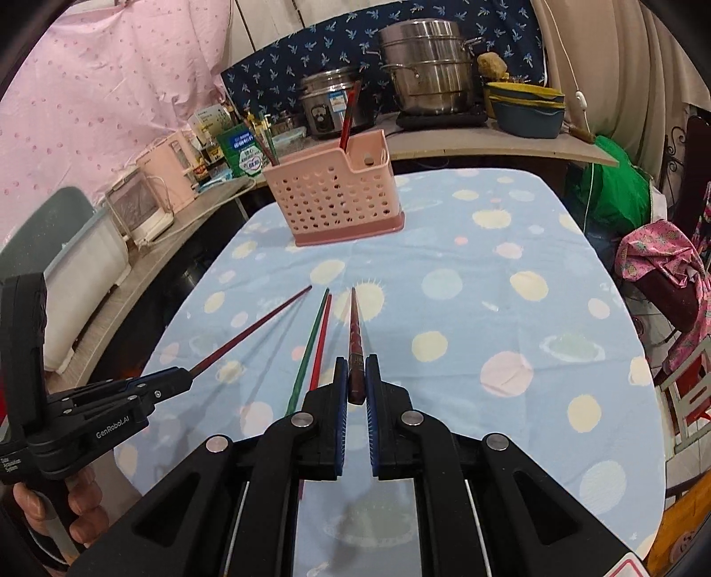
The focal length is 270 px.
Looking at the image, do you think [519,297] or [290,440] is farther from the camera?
[519,297]

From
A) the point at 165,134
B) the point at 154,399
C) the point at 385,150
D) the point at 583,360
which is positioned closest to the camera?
the point at 154,399

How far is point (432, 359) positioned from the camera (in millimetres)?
246

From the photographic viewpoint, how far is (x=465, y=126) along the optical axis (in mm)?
667

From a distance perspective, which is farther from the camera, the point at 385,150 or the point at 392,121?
the point at 392,121

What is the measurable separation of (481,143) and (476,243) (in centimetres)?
40.1

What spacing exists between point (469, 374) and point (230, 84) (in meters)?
1.55

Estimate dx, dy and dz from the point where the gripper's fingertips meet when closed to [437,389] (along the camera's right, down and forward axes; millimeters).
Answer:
(69, 43, 95)

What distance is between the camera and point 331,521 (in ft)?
0.54

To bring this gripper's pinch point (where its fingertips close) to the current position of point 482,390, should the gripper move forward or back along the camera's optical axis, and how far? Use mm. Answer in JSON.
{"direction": "forward", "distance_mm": 78}

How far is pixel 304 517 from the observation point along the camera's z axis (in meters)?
0.17

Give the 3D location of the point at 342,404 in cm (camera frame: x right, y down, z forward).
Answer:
(-0.5, 3.5, 8.6)

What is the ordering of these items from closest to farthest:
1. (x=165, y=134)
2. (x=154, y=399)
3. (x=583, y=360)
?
(x=154, y=399), (x=583, y=360), (x=165, y=134)

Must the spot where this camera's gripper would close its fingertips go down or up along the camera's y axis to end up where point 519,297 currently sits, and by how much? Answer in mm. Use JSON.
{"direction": "up", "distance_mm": 38}

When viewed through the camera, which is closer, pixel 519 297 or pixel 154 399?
pixel 154 399

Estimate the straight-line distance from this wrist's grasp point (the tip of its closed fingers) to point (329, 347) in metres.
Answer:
0.17

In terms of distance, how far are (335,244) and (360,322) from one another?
0.548ft

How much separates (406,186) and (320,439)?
0.53 meters

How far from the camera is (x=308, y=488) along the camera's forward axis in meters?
0.19

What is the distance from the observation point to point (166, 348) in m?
0.38

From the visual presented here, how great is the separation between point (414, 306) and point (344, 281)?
105 mm

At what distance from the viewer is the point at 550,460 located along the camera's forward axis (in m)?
0.15

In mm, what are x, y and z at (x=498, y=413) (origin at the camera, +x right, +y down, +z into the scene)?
(115, 94, 190)

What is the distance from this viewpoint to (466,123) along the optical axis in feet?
2.14

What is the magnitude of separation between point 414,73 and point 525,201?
0.52m

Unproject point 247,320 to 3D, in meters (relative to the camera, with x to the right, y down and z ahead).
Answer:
(-0.153, 0.031, 0.363)

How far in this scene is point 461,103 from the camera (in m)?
0.63
